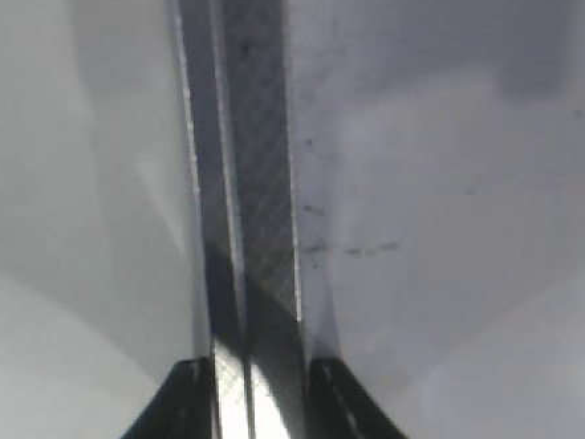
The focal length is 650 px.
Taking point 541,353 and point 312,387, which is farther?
point 541,353

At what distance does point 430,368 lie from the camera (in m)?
0.128

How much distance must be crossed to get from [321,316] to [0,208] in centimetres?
5.9

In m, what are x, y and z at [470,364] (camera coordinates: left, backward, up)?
(-0.034, -0.129, -0.028)

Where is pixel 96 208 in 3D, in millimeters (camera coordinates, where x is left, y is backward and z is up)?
(34, -110, 2)

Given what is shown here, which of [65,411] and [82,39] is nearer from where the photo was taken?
[82,39]

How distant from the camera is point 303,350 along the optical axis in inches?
4.82

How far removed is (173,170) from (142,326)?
31 mm

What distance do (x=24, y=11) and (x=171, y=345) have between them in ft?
0.205

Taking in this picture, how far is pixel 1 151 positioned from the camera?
4.11 inches

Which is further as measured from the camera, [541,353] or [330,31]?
[541,353]

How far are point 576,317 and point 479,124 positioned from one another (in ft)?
0.145

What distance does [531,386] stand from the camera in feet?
0.435

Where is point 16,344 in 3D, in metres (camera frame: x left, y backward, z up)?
(0.051, -0.116, -0.023)

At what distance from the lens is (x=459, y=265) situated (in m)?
0.122

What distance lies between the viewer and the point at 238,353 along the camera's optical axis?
0.121 meters

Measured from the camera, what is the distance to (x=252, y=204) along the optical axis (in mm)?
112

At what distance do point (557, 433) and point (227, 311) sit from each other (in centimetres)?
7.4

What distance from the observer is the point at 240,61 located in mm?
105

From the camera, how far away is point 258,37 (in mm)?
104

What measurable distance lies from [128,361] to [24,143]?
0.044m
